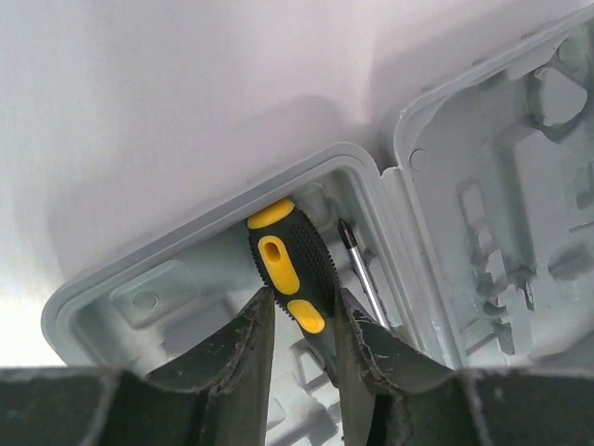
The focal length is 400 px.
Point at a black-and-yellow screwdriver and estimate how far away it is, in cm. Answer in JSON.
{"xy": [289, 250], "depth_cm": 13.6}
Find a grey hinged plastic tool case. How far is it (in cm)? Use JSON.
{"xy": [493, 222], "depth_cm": 19.2}
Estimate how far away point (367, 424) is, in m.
0.066
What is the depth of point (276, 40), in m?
0.139
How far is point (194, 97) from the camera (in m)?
0.135
